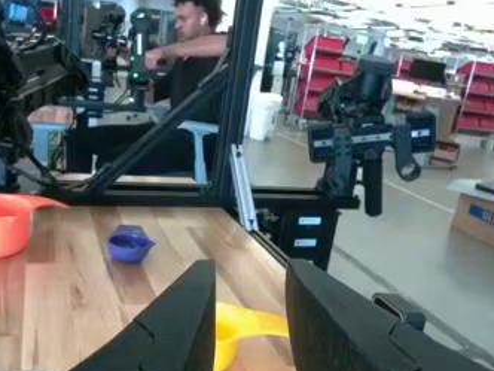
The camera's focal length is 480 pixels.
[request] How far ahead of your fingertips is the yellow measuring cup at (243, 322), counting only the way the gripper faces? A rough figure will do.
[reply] Moving straight along its axis, the tool tip reaches the level of the yellow measuring cup at (243, 322) after 26 cm.
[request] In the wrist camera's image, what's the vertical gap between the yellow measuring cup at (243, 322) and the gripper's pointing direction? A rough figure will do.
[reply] Relative to where the jaws point in the wrist view, the yellow measuring cup at (243, 322) is 19 cm down.
